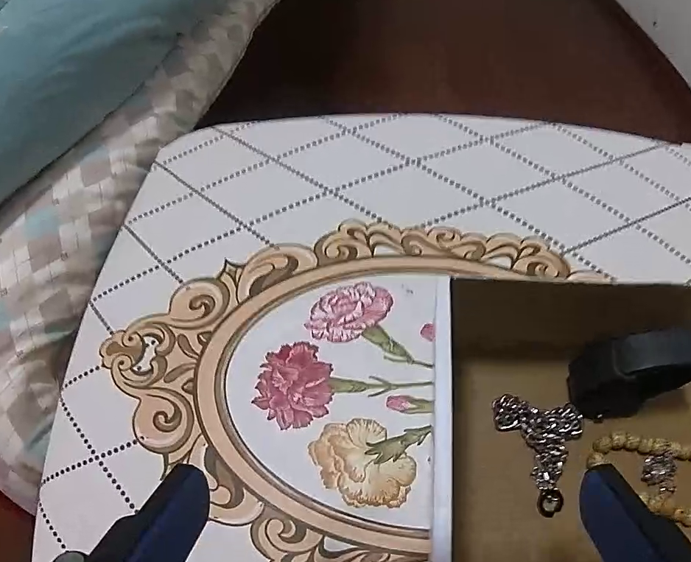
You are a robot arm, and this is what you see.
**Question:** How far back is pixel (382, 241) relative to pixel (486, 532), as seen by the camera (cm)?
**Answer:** Around 10.3 cm

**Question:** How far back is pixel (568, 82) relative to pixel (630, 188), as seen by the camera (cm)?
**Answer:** Around 82.4 cm

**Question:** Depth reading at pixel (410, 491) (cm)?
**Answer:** Around 19.7 cm

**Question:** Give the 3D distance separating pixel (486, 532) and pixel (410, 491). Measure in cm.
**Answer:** Around 4.2 cm

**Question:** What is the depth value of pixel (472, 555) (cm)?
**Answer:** Around 17.4 cm

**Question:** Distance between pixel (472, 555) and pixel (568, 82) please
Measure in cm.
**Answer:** Around 131.2 cm

